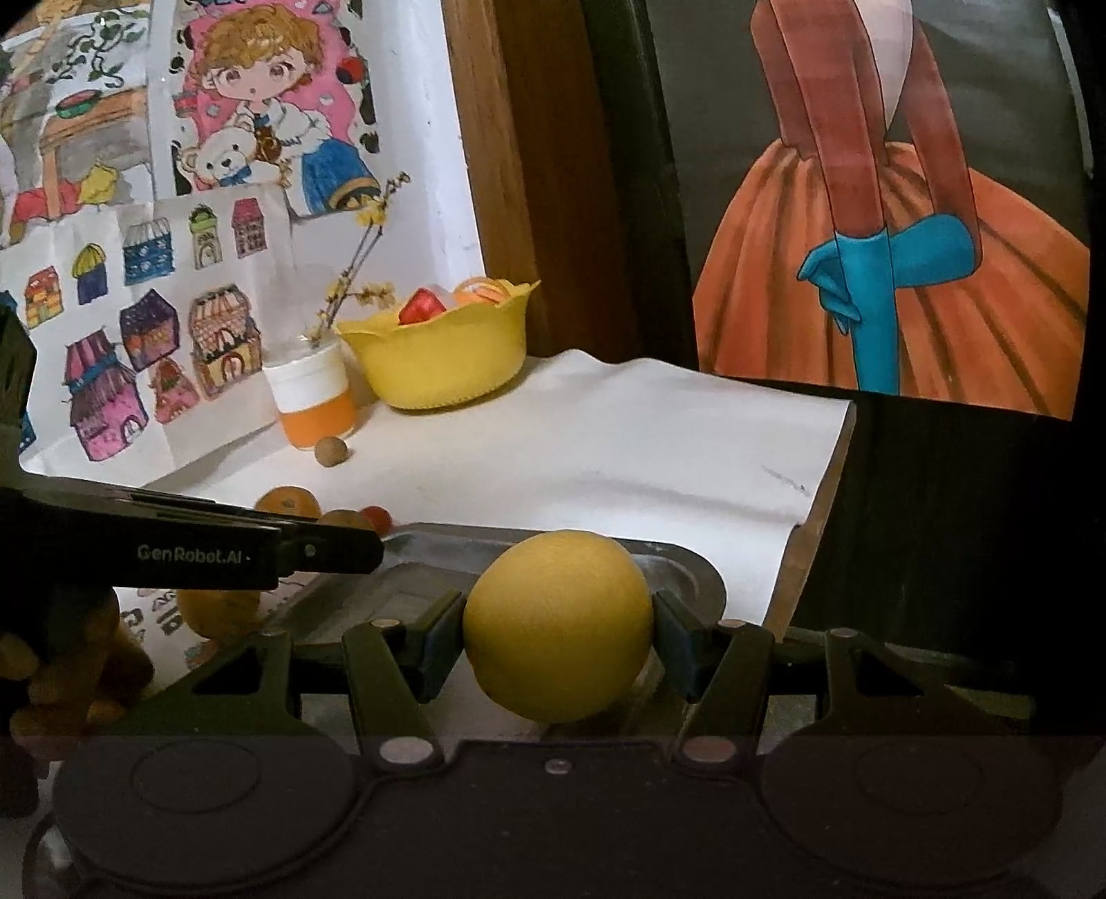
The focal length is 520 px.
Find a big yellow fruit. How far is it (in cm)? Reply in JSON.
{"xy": [558, 619], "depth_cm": 11.4}
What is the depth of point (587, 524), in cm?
28.5
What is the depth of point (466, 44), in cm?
45.6
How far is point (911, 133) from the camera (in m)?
0.42
